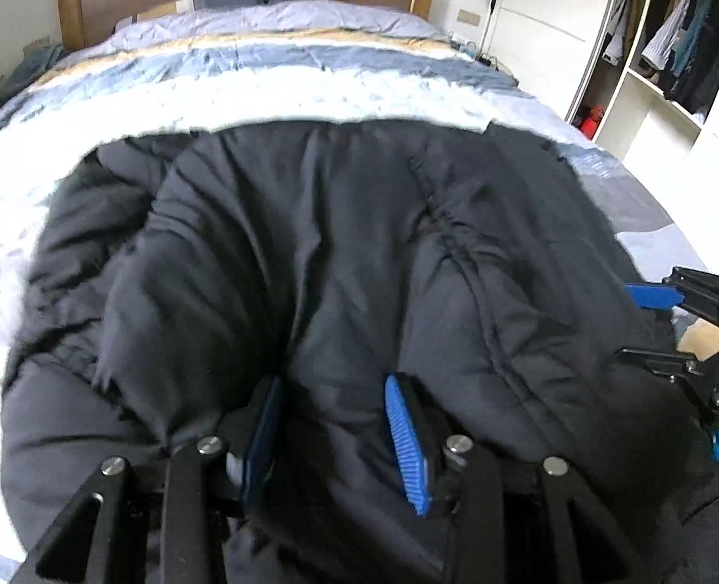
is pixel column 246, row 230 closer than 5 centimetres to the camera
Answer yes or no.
No.

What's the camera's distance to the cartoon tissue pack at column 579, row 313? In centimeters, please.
Not in view.

